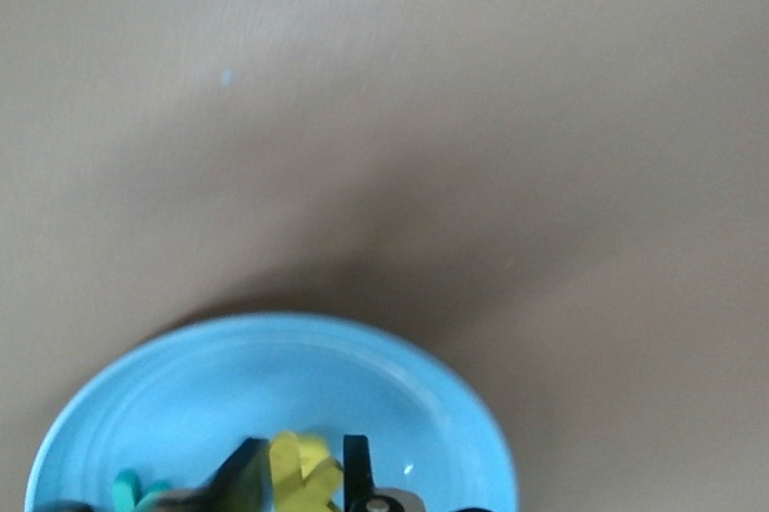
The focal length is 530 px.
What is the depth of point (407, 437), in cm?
22.7
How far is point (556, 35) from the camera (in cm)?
19.3
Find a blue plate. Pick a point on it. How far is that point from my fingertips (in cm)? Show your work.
Where the fingertips would meet: at (300, 465), depth ≈ 16.4 cm
Blue plate: at (175, 405), depth ≈ 21.8 cm
Forward = object depth − fingertip depth = 21.8 − 16.4 = 5.4 cm
Right of the fingertips ≈ -5.5 cm
Down from the fingertips ≈ -0.4 cm
Distance = √(forward² + right² + down²) = √(5.4² + (-5.5)² + (-0.4)²) = 7.7 cm
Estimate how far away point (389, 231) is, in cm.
21.0
